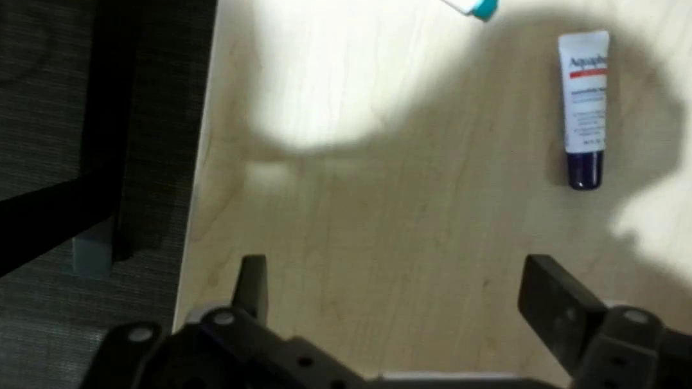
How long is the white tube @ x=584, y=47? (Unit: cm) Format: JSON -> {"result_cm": 8}
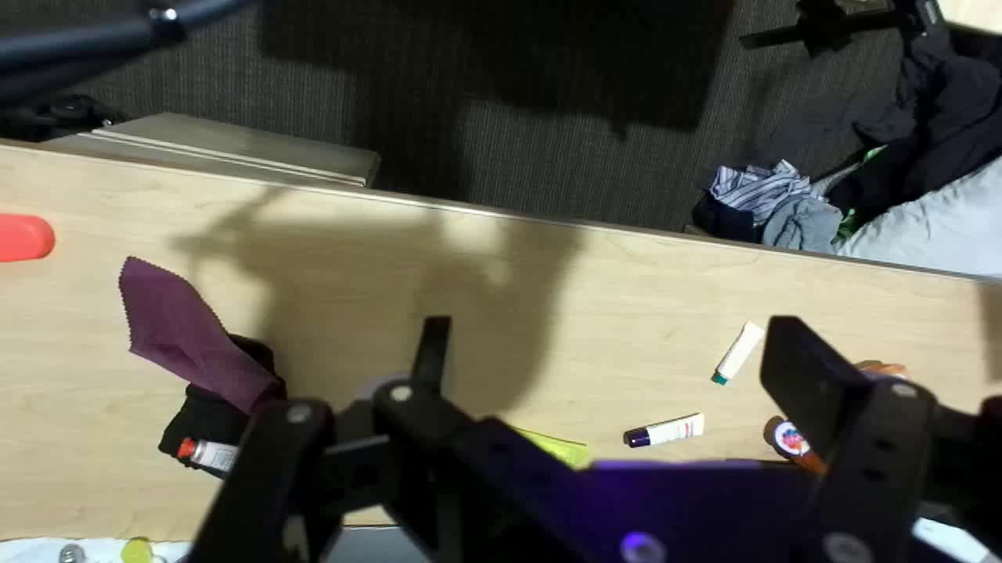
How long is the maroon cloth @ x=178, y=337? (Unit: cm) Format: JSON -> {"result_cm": 16}
